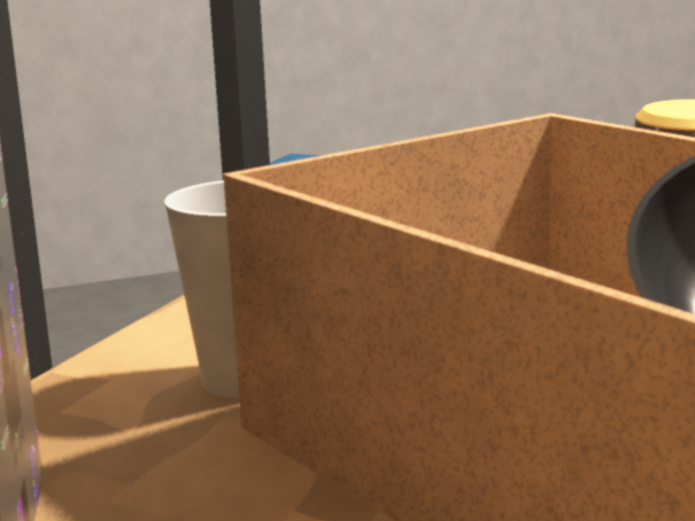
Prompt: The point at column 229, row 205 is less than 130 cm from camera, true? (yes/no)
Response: yes

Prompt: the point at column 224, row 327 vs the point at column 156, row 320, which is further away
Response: Looks like the point at column 156, row 320.

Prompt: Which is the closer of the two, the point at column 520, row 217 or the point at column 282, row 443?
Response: It's the point at column 282, row 443.

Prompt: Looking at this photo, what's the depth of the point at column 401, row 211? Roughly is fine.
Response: Close to 58 cm.

